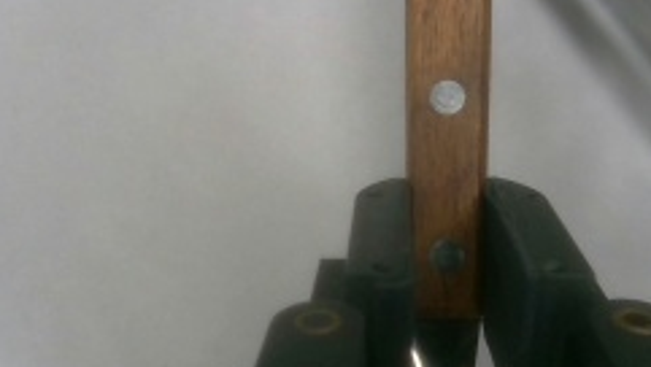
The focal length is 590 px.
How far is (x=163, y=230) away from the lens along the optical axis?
0.495 feet

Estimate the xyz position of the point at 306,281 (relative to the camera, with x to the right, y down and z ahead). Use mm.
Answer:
(-4, 24, 142)

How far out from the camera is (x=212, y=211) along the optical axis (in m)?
0.149

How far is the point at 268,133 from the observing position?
15.0cm

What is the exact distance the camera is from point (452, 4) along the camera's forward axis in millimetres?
82

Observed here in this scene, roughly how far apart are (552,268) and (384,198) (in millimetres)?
27

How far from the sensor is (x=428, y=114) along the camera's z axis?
0.273ft

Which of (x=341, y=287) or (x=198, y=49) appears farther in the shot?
(x=198, y=49)

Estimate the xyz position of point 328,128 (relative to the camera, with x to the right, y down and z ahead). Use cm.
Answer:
(0.1, -1.4, 14.7)

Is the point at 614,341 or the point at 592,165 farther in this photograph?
the point at 592,165

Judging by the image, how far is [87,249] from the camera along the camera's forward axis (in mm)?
154

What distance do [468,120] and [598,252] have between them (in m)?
0.068

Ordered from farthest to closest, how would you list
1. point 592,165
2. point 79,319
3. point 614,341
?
point 79,319
point 592,165
point 614,341

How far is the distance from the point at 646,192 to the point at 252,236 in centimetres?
9.4

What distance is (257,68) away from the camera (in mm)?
153

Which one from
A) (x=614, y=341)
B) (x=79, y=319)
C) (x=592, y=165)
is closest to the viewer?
(x=614, y=341)

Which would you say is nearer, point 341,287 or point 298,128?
point 341,287

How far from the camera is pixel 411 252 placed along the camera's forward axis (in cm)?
7.6

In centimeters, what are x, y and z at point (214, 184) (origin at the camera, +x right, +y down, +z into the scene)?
(-2.7, 0.0, 15.0)

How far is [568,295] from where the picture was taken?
6.7 cm

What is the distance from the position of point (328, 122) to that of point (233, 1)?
42 mm

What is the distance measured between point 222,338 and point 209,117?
5.5 cm

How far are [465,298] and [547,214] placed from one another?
18 millimetres
